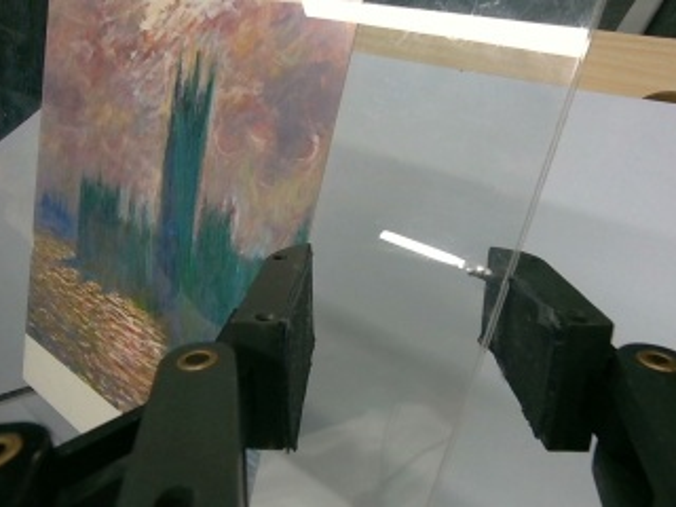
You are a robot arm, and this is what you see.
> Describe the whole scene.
Two black gripper fingers reach in from the bottom of the view, with a clear, shiny sheet between and behind them. On the left is a print of an impressionist-style painting, with blue-green towers against a pink and orange sky. Behind them are pale grey-white surfaces and a strip of light wood near the top right.
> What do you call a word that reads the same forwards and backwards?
A palindrome
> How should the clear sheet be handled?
Grip it gently by its edges so it doesn't get scratched or cracked.
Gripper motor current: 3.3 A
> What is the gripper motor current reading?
The gripper motor current is 3.3 A.
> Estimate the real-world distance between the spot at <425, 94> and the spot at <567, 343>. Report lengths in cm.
5.9 centimeters
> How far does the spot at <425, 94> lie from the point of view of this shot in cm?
9.8 centimeters
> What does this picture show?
A black robot gripper is held open over a clear sheet, with a colourful painting print beside it.
